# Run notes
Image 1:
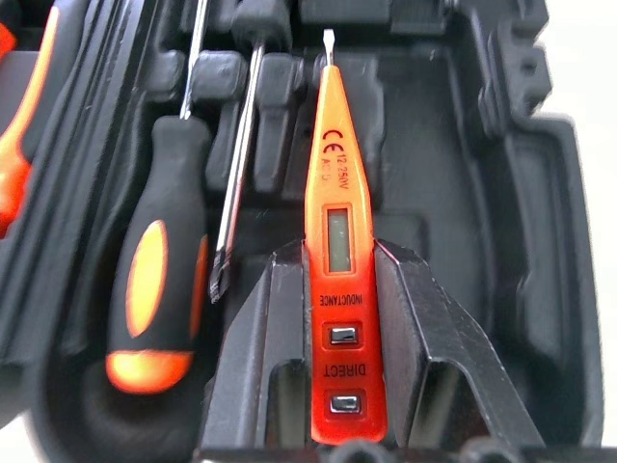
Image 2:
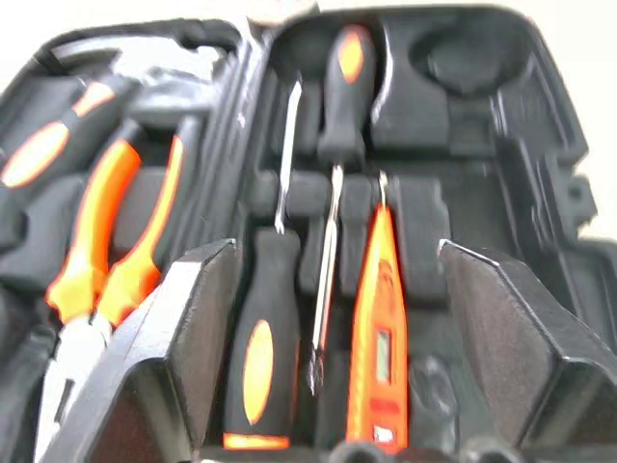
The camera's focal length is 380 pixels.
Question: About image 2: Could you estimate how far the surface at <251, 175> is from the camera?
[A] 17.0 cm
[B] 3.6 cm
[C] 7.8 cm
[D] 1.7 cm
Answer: [A] 17.0 cm

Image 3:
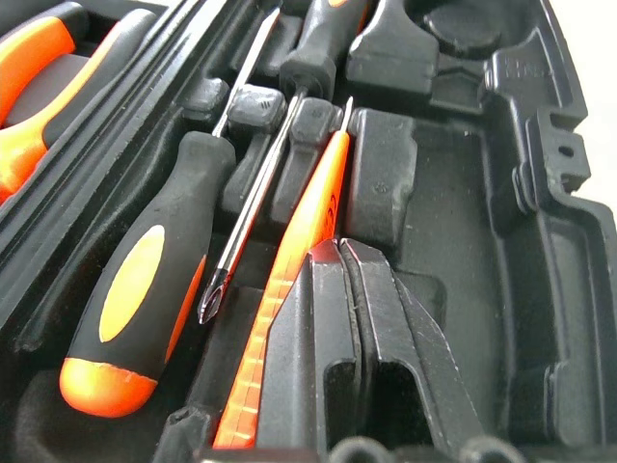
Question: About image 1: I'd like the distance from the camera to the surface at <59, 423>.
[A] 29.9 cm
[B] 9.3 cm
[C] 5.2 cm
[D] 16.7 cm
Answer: [B] 9.3 cm

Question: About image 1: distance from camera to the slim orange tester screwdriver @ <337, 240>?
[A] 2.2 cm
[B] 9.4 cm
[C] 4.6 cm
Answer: [B] 9.4 cm

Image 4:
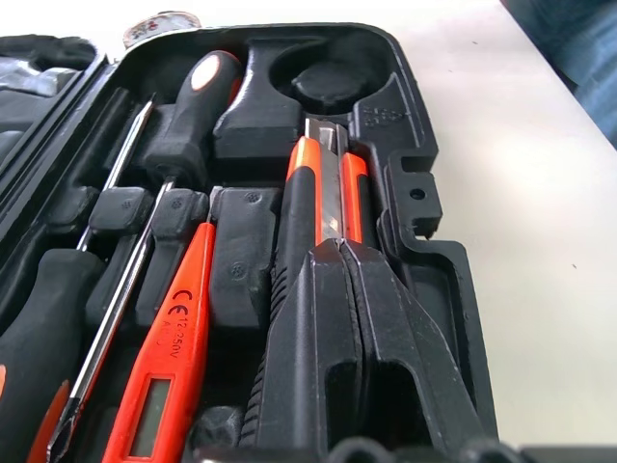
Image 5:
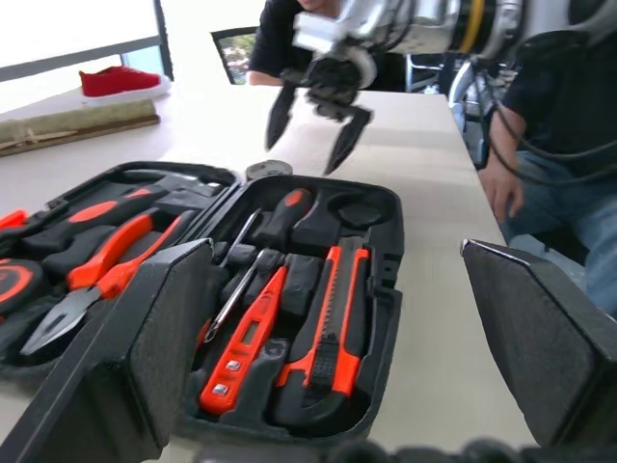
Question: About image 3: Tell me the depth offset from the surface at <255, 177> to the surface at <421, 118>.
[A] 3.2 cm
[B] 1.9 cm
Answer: [A] 3.2 cm

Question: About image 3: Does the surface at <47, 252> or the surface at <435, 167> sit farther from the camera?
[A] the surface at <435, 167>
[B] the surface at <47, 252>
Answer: [A] the surface at <435, 167>

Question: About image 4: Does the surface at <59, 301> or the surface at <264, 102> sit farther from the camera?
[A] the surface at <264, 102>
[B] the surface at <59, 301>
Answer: [A] the surface at <264, 102>

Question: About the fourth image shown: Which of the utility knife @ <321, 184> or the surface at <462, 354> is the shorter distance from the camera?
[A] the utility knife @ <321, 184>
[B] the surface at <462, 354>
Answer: [B] the surface at <462, 354>

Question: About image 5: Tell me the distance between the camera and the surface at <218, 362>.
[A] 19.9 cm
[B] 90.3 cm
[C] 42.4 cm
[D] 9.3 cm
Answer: [A] 19.9 cm

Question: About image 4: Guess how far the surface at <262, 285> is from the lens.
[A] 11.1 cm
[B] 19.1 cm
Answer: [A] 11.1 cm

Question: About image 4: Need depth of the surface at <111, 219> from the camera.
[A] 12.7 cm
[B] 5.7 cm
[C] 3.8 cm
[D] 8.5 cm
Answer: [A] 12.7 cm

